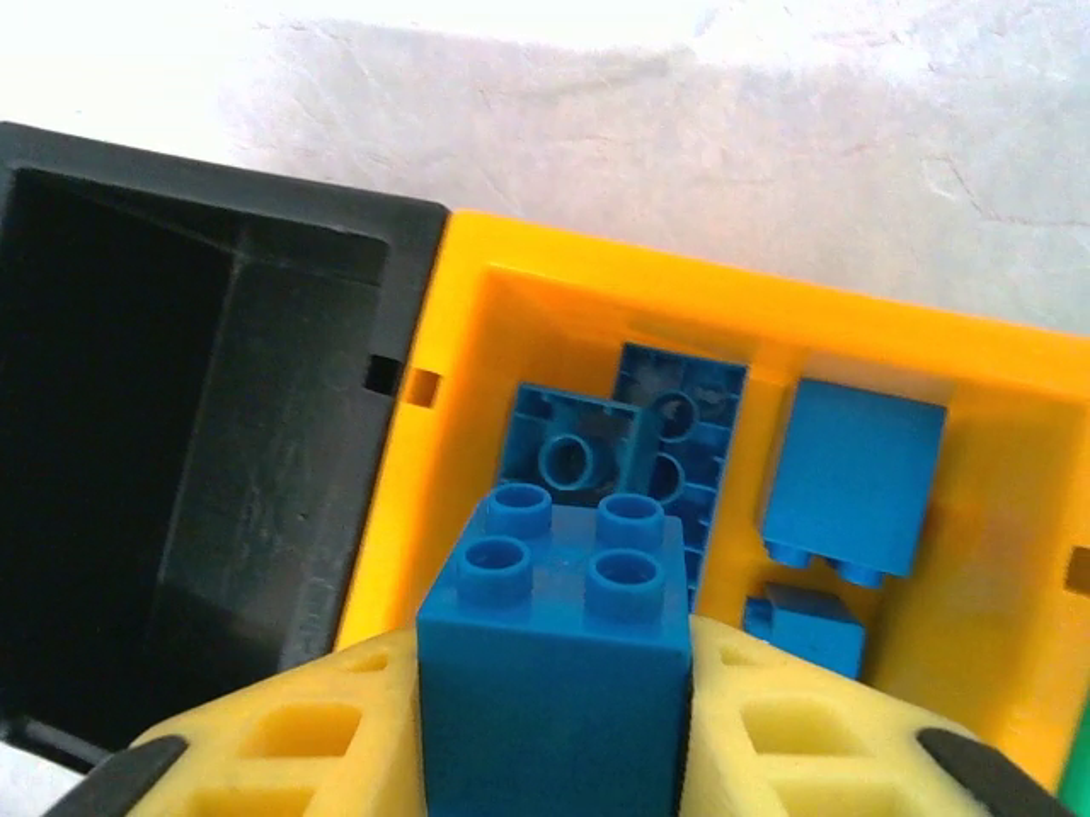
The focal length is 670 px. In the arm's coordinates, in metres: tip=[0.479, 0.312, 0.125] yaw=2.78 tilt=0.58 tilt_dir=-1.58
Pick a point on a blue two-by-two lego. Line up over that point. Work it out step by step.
Blue two-by-two lego: pixel (554, 656)
Spot straight below the gripper: (547, 662)
Offset right in the image: about 0.005 m
Offset up in the image: about 0.006 m
Image right, in the arm's axes = (cos(yaw), sin(yaw)) = (cos(2.78), sin(2.78)) = (-0.935, 0.354)
Image up, in the arm's axes = (-sin(yaw), cos(yaw)) = (-0.354, -0.935)
Move = offset right * image right + offset up * image up = 0.005 * (-0.935, 0.354) + 0.006 * (-0.354, -0.935) = (-0.007, -0.004) m
Target = tip + move = (0.479, 0.312) + (-0.007, -0.004) = (0.472, 0.308) m
Distance to move = sqrt((-0.007)^2 + (-0.004)^2) = 0.008 m
Already lined up (within 0.02 m)? 0.008 < 0.02, so yes
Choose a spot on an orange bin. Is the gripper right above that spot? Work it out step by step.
Orange bin: pixel (1005, 392)
Spot straight below the gripper: (547, 662)
Offset right in the image: about 0.072 m
Offset up in the image: about 0.039 m
Image right, in the arm's axes = (cos(yaw), sin(yaw)) = (cos(2.78), sin(2.78)) = (-0.935, 0.354)
Image up, in the arm's axes = (-sin(yaw), cos(yaw)) = (-0.354, -0.935)
Move = offset right * image right + offset up * image up = 0.072 * (-0.935, 0.354) + 0.039 * (-0.354, -0.935) = (-0.081, -0.011) m
Target = tip + move = (0.479, 0.312) + (-0.081, -0.011) = (0.398, 0.301) m
Distance to move = sqrt((-0.081)^2 + (-0.011)^2) = 0.082 m
Lined up (within 0.02 m)? 0.082 >= 0.02, so no
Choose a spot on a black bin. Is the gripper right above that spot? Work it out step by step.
Black bin: pixel (171, 426)
Spot straight below the gripper: (547, 662)
Offset right in the image: about -0.150 m
Offset up in the image: about 0.043 m
Image right, in the arm's axes = (cos(yaw), sin(yaw)) = (cos(2.78), sin(2.78)) = (-0.935, 0.354)
Image up, in the arm's axes = (-sin(yaw), cos(yaw)) = (-0.354, -0.935)
Move = offset right * image right + offset up * image up = -0.150 * (-0.935, 0.354) + 0.043 * (-0.354, -0.935) = (0.125, -0.093) m
Target = tip + move = (0.479, 0.312) + (0.125, -0.093) = (0.604, 0.219) m
Distance to move = sqrt(0.125^2 + (-0.093)^2) = 0.156 m
Lined up (within 0.02 m)? 0.156 >= 0.02, so no
